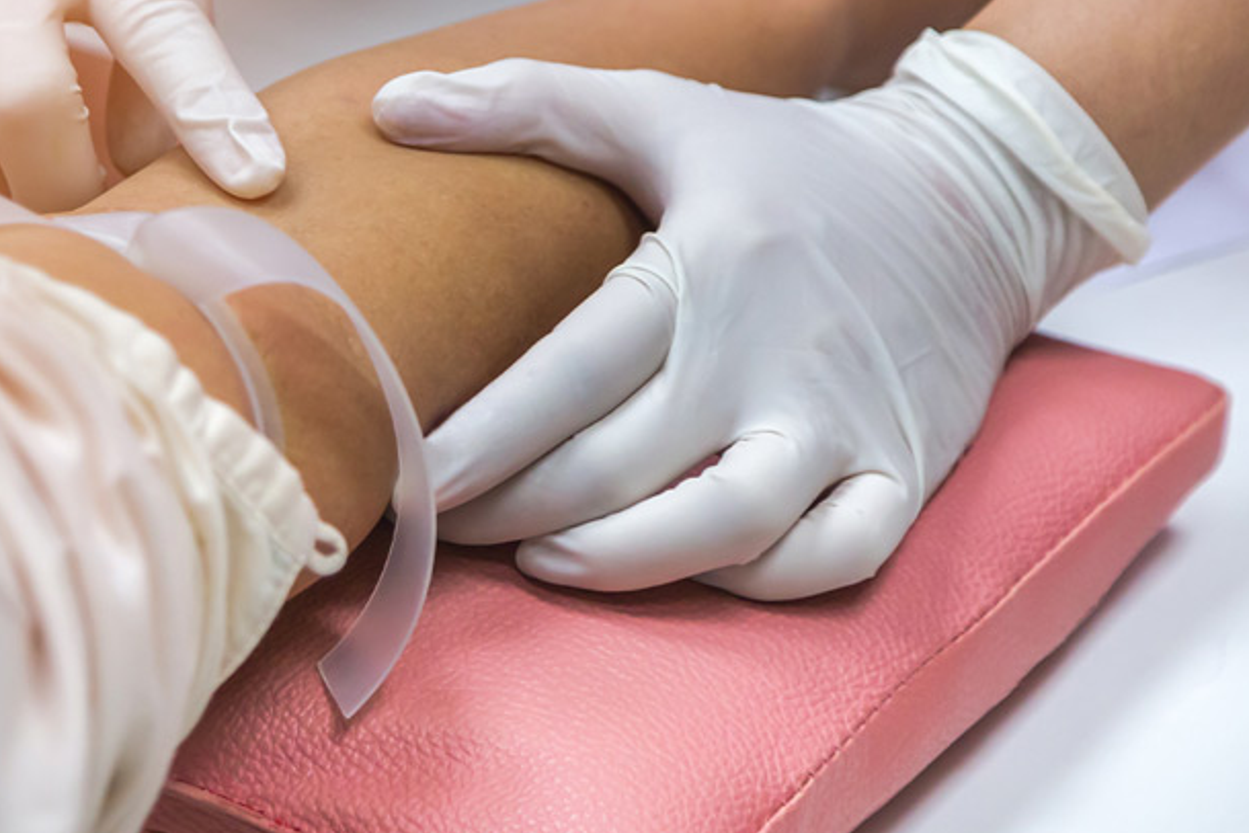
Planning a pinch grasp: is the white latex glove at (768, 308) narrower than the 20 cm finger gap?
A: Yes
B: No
A: Yes
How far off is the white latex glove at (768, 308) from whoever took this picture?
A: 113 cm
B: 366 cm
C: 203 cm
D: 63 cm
D: 63 cm
